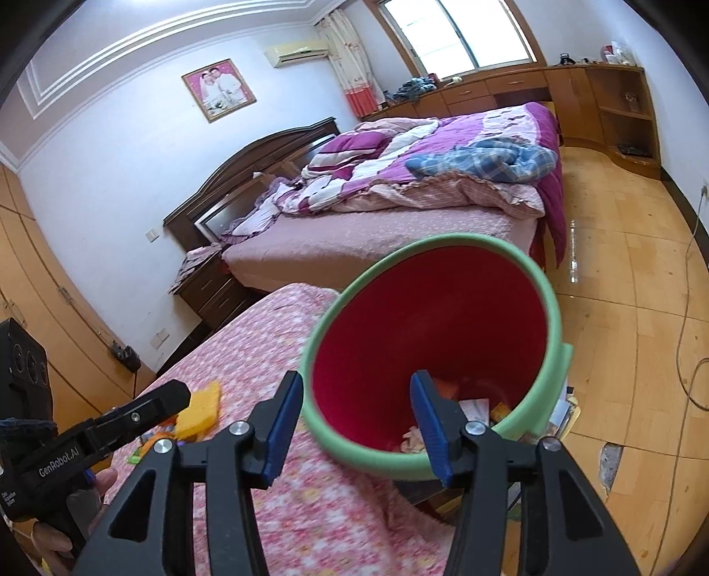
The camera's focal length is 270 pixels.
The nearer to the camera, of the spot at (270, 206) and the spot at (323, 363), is the spot at (323, 363).
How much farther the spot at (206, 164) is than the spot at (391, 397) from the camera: 148.7 centimetres.
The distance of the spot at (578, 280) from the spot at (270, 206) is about 201.3 centimetres.
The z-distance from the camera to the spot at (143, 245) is 162.5 centimetres.
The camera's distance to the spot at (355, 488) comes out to 17.5 centimetres.
